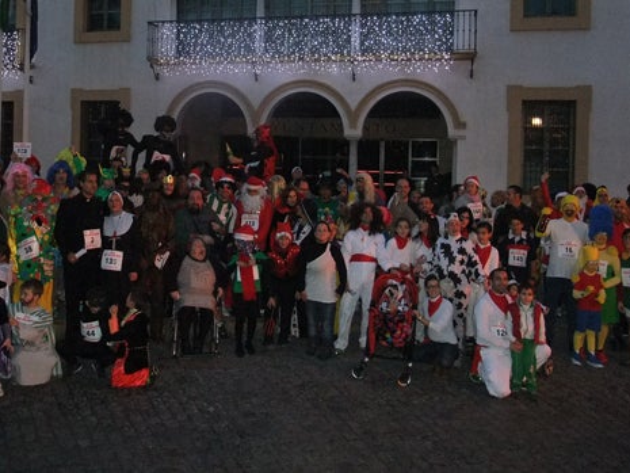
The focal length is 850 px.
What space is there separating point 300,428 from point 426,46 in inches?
502

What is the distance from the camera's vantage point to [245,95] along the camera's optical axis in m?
19.3

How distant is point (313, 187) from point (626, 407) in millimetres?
11979

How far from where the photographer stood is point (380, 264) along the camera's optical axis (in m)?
9.88

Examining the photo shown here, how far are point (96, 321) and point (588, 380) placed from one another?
16.8 ft

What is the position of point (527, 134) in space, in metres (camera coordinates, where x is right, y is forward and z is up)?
(4.56, 18.41, 2.18)

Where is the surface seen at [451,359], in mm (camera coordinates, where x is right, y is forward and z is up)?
(1434, 8975, -1294)

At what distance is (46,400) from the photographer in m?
7.68

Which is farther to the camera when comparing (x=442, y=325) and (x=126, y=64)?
(x=126, y=64)

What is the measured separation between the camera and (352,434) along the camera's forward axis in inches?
273

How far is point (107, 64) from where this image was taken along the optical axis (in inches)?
787

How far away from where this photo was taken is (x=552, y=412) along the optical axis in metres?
7.79

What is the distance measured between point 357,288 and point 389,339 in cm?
142

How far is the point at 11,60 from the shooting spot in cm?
2053

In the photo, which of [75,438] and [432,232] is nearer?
[75,438]

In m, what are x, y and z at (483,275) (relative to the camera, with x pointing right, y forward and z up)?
(1.85, 9.45, -0.43)

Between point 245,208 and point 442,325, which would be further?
point 245,208

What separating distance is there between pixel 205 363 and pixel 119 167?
4.70m

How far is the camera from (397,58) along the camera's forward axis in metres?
18.4

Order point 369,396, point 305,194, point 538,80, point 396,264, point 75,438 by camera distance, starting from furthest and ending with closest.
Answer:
1. point 538,80
2. point 305,194
3. point 396,264
4. point 369,396
5. point 75,438

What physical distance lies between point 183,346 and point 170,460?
134 inches

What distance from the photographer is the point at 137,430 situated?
22.6 ft

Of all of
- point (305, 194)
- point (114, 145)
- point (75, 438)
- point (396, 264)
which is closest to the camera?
point (75, 438)
